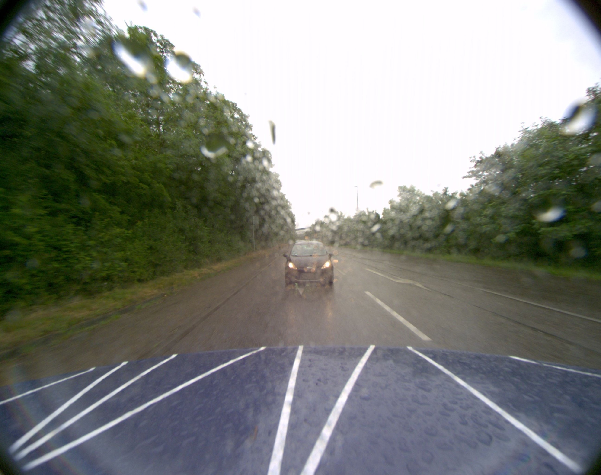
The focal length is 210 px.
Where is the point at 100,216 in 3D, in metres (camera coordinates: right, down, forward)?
(-6.20, -0.71, 6.51)

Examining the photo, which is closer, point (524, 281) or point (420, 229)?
point (524, 281)

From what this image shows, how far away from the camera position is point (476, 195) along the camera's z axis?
46.2 feet

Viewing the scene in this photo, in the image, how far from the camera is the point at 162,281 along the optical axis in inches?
313

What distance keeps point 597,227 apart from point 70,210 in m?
17.1

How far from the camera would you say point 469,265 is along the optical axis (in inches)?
447

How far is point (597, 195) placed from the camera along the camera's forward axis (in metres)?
7.58

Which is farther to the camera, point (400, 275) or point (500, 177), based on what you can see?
point (500, 177)

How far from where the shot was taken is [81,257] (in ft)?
17.1

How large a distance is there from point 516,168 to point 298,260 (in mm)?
13072

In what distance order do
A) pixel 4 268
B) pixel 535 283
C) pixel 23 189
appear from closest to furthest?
1. pixel 4 268
2. pixel 23 189
3. pixel 535 283

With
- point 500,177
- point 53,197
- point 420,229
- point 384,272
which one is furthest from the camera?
point 420,229

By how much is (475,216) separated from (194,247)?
16.4 meters

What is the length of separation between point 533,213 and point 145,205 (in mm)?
19715

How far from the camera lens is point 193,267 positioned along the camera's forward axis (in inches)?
407

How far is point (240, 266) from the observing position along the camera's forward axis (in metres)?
13.9

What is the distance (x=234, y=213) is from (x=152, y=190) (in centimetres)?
920

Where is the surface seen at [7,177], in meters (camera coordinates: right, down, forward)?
(-5.67, -1.20, 4.06)

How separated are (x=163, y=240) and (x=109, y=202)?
212 centimetres

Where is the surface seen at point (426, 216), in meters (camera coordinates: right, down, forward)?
(10.77, -2.01, 18.15)

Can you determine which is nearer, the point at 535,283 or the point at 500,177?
the point at 535,283

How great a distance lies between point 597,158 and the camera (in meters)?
7.64

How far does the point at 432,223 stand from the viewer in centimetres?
1680
